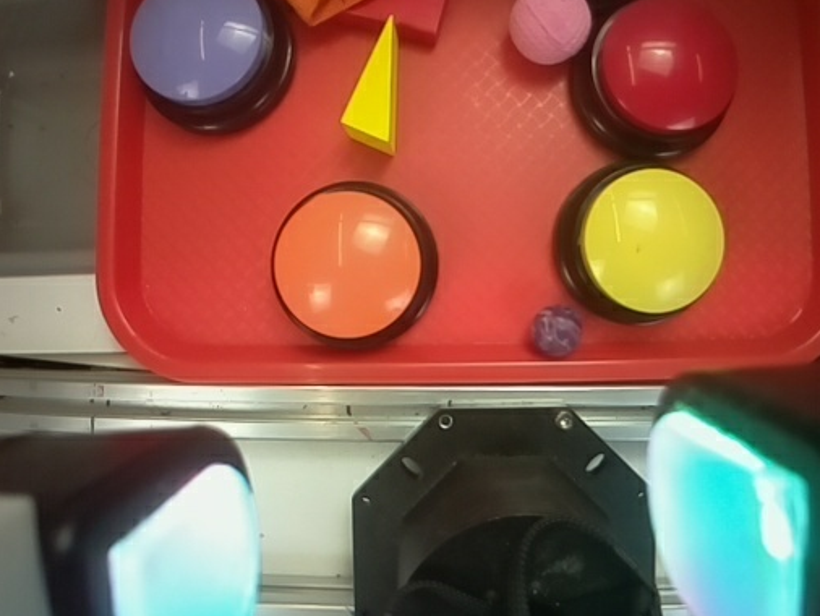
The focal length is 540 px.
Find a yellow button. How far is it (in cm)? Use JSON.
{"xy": [653, 227], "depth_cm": 26.5}
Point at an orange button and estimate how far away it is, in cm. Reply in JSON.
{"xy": [350, 266], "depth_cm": 25.7}
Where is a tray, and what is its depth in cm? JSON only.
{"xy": [495, 149], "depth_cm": 29.2}
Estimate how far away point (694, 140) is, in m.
0.28
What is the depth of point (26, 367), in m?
0.28
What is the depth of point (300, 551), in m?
0.28
